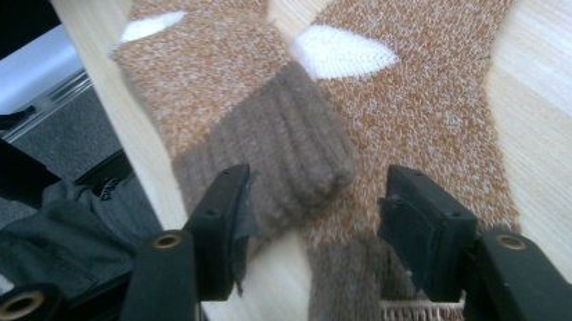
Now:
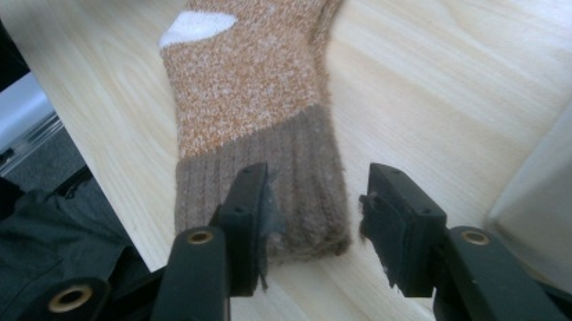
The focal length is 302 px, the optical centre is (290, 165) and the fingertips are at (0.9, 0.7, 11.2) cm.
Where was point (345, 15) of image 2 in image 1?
[511, 36]
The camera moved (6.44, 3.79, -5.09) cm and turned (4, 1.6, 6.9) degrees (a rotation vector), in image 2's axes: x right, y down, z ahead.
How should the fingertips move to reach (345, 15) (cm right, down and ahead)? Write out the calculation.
Same point in image 1: (511, 36)
Lens distortion: small
With the camera's turn undone = (511, 36) rotated by (-4, -1.6, -6.9) degrees = (477, 39)
Parallax in x = 477 - 345 = 132 px
Pixels from centre = 477 - 290 = 187 px
Depth = (focal length * move right - pixels from centre * move ahead) / parallax = (302 * 6.44 - 187 * (-5.09)) / 132 = (1944.88 - (-951.83)) / 132 = 2896.71 / 132 = 21.9 cm
Right of the camera = (x - centre x) * depth / focal length = (345 - 290) * 21.9 / 302 = 4.0 cm
Down from the camera = (y - centre y) * depth / focal length = (15 - 165) * 21.9 / 302 = -10.9 cm
From the fingertips = (right, down, depth) - fingertips = (4.0, -10.9, 21.9) - (0.9, 0.7, 11.2) = (3.1, -11.6, 10.7) cm
Between the fingers? no
